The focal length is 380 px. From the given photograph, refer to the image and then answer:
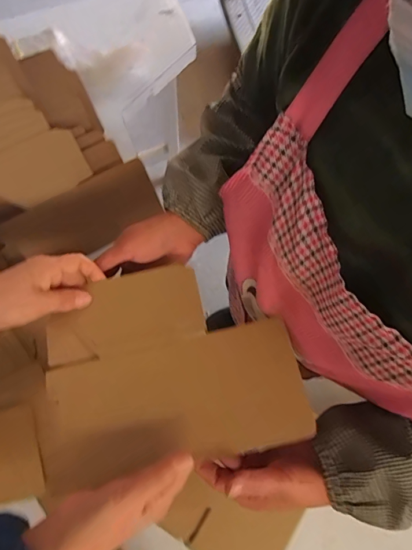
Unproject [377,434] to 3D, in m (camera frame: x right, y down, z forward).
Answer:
(0.156, 0.145, 0.345)

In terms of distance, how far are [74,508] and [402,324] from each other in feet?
0.98

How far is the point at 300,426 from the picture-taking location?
13.64 inches

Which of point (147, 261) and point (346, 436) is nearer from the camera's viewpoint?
point (346, 436)

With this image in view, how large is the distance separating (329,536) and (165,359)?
0.40 meters

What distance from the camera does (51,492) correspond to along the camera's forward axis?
18.70 inches

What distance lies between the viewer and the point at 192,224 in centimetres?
42.6

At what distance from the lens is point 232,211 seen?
364 mm

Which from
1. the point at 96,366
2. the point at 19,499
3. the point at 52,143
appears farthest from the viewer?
the point at 52,143

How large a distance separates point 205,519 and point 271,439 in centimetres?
27.5

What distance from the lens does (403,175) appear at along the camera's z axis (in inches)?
8.61

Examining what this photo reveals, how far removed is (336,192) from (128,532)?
30.8cm

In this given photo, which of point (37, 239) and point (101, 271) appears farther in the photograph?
point (37, 239)

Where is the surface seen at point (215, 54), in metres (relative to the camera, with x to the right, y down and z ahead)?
(0.048, -1.104, 1.896)

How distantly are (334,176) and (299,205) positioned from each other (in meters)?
0.04

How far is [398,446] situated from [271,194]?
249 millimetres

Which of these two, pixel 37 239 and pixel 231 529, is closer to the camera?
pixel 231 529

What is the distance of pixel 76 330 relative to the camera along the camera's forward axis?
1.315 feet

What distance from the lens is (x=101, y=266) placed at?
435 millimetres

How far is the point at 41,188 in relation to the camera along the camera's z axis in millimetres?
603

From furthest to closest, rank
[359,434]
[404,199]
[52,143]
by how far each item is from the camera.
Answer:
1. [52,143]
2. [359,434]
3. [404,199]

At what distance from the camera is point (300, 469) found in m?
0.35

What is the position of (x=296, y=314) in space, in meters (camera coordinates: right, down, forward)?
(0.089, 0.039, 0.374)
